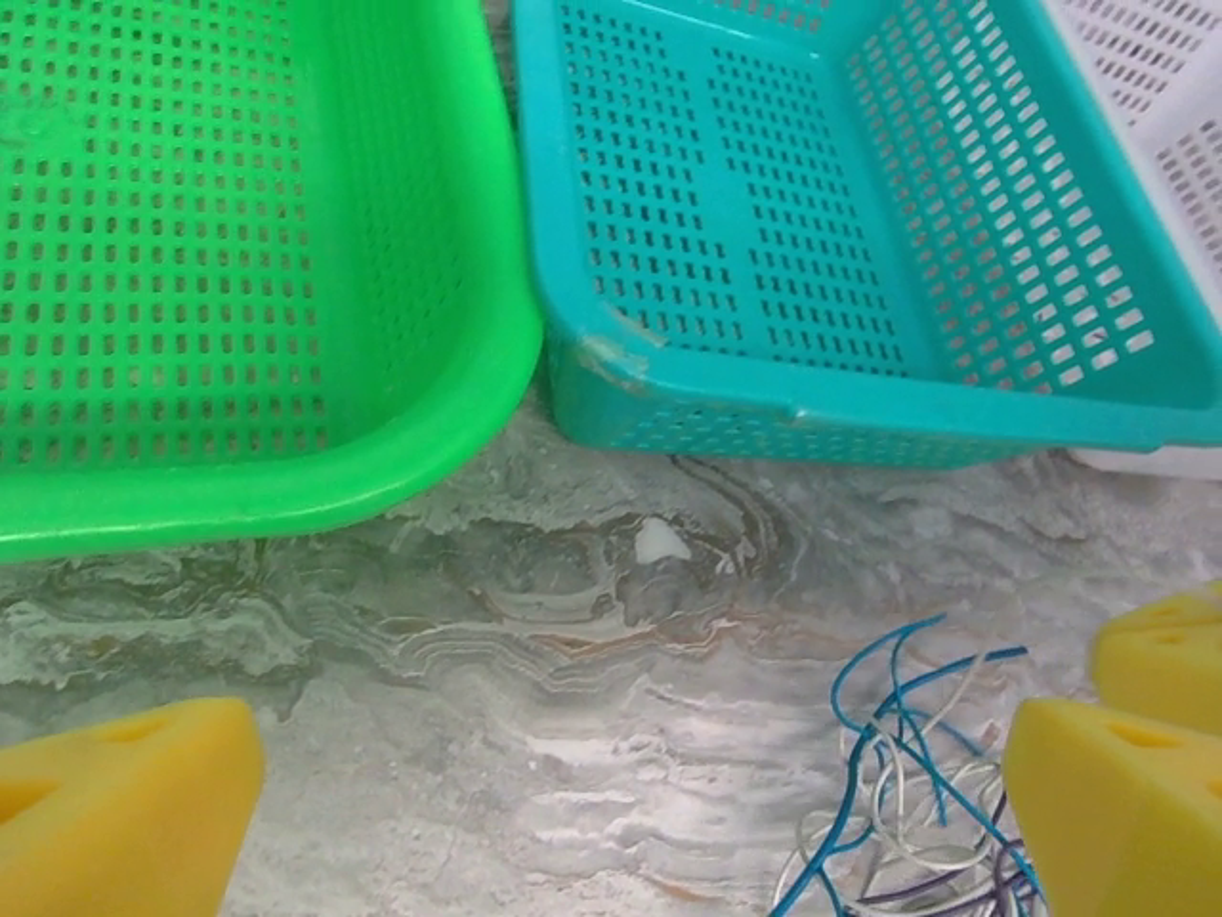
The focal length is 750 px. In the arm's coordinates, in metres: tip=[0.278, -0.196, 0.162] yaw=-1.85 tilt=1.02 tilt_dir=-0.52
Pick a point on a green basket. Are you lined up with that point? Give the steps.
Green basket: pixel (270, 316)
Where the gripper would land if it went straight down: (445, 824)
Offset right in the picture: about -0.080 m
Offset up in the picture: about 0.155 m
Picture right, in the arm's axes = (cos(yaw), sin(yaw)) = (cos(-1.85), sin(-1.85)) = (-0.276, -0.961)
Picture up, in the arm's axes = (-sin(yaw), cos(yaw)) = (0.961, -0.276)
Move = offset right * picture right + offset up * picture up = -0.080 * (-0.276, -0.961) + 0.155 * (0.961, -0.276) = (0.171, 0.034) m
Target = tip + move = (0.278, -0.196) + (0.171, 0.034) = (0.449, -0.162) m
Distance to move = sqrt(0.171^2 + 0.034^2) = 0.174 m
Lined up (within 0.02 m)? 0.174 >= 0.02, so no
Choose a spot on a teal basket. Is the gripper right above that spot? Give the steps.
Teal basket: pixel (842, 230)
Where the gripper would land if it went straight down: (445, 824)
Offset right in the picture: about 0.170 m
Offset up in the picture: about 0.283 m
Picture right, in the arm's axes = (cos(yaw), sin(yaw)) = (cos(-1.85), sin(-1.85)) = (-0.276, -0.961)
Picture up, in the arm's axes = (-sin(yaw), cos(yaw)) = (0.961, -0.276)
Move = offset right * picture right + offset up * picture up = 0.170 * (-0.276, -0.961) + 0.283 * (0.961, -0.276) = (0.225, -0.241) m
Target = tip + move = (0.278, -0.196) + (0.225, -0.241) = (0.503, -0.437) m
Distance to move = sqrt(0.225^2 + (-0.241)^2) = 0.330 m
Lined up (within 0.02 m)? 0.330 >= 0.02, so no
